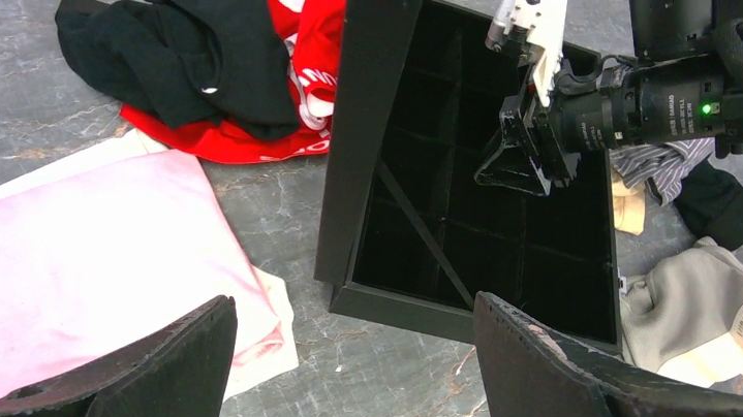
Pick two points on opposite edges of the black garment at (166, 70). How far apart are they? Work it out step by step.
Real size ≈ 20.4 cm
Endpoints: (73, 70), (286, 70)
Apparent size = 286 - 73 = 213 px
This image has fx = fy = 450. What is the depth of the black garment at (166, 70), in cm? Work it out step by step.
Distance = focal length · real size / apparent size = 450 · 20.4 / 213 = 43.1 cm
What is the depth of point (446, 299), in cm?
38.1
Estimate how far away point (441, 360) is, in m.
0.410
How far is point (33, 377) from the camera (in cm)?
30.4
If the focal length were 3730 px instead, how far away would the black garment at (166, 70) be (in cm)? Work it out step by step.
Distance = focal length · real size / apparent size = 3730 · 20.4 / 213 = 357.2 cm
